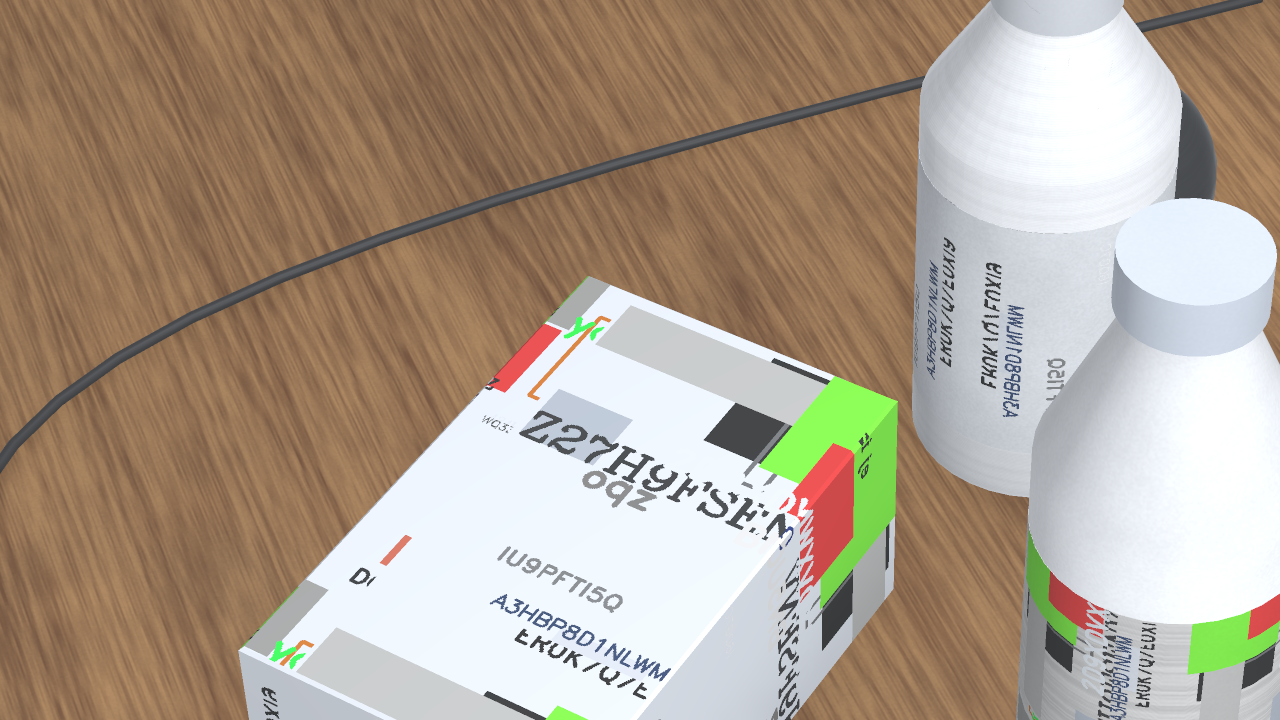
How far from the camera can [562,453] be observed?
2.727 feet

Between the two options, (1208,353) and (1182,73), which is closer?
(1208,353)

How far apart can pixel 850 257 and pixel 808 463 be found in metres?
0.152

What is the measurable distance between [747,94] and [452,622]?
0.872 feet

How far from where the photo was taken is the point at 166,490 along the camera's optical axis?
3.004ft

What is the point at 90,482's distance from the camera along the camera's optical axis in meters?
0.918

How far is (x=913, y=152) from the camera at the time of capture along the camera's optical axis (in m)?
0.999

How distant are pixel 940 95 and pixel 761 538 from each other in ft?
0.375

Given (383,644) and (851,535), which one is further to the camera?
(851,535)

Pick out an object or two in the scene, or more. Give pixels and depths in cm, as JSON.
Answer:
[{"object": "bottle", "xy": [1162, 489], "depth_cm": 71.3}]

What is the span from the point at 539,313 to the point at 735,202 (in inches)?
2.57

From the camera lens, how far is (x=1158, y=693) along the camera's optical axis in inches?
29.30

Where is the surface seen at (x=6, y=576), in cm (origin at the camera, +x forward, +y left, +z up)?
(89.6, 15.1, -5.2)

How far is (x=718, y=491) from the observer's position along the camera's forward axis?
821 millimetres

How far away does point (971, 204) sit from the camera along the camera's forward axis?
2.786 feet

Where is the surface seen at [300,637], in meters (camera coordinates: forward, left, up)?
(0.794, 0.072, -0.059)

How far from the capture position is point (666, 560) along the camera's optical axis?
80.7cm

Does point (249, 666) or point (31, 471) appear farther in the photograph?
point (31, 471)
